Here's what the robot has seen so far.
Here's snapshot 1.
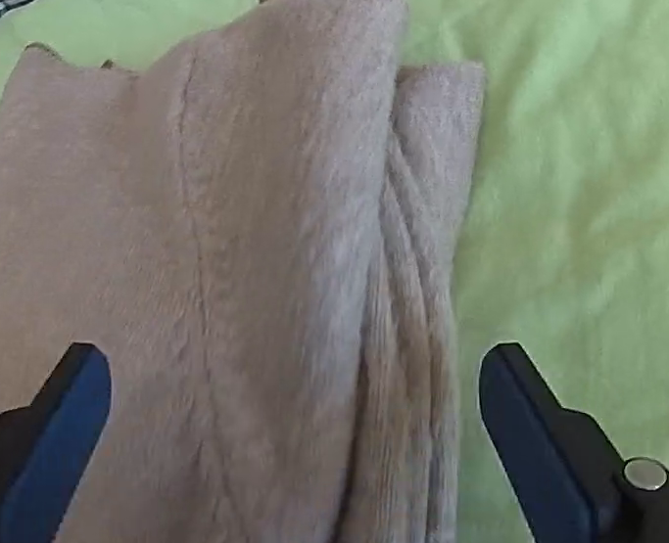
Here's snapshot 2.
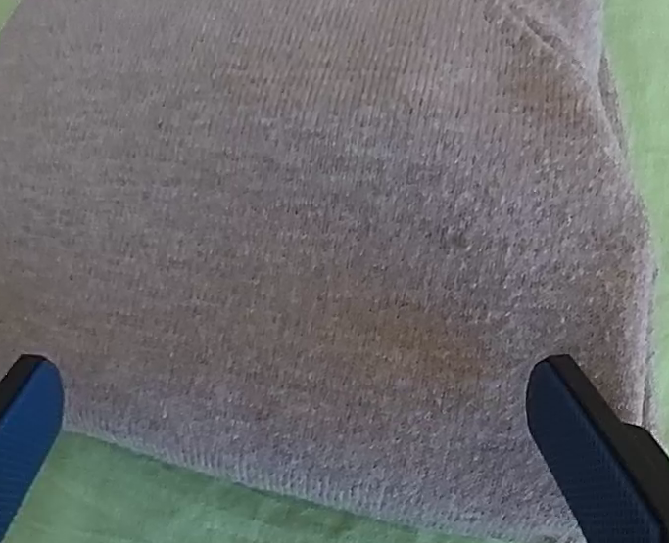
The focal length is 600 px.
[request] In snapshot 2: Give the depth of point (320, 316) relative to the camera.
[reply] roughly 5.5 inches
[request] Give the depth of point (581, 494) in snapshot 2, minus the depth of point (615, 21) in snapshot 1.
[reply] -3.4 inches
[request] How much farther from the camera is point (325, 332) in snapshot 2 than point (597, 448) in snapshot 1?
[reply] 2.1 inches
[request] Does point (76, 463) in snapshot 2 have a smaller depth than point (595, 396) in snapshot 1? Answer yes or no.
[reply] no
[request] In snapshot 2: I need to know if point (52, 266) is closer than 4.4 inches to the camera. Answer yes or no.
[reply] no
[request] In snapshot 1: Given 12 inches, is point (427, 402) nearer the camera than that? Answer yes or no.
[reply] yes
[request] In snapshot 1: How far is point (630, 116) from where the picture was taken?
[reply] roughly 6.6 inches
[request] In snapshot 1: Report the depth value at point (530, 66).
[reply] roughly 7.6 inches
